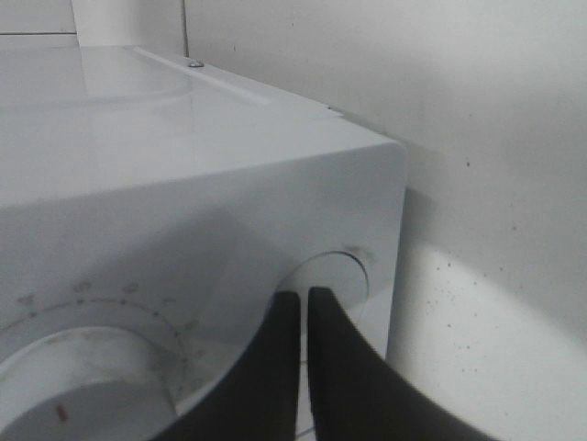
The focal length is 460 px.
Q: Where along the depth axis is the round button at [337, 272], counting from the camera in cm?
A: 12.5 centimeters
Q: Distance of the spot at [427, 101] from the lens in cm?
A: 14.2 centimeters
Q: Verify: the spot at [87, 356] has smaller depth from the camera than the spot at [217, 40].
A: Yes
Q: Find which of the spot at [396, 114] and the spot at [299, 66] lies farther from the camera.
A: The spot at [299, 66]
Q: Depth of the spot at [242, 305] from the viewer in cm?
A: 11.3 centimeters
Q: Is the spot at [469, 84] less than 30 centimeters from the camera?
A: Yes
